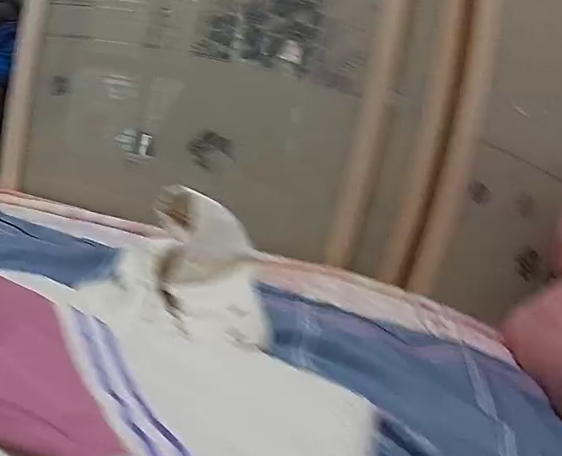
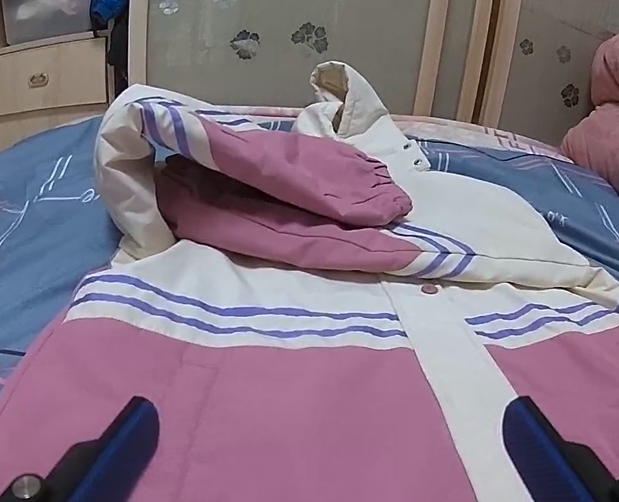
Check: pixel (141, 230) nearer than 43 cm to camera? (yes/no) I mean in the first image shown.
No.
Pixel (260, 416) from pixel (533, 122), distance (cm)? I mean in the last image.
128.6 cm.
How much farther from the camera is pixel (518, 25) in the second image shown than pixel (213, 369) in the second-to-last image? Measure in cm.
55.6 cm.
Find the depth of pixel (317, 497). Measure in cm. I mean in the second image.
16.8 cm.
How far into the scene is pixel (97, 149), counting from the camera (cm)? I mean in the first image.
105.2 cm.
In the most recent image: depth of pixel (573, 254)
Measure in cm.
37.7 cm.
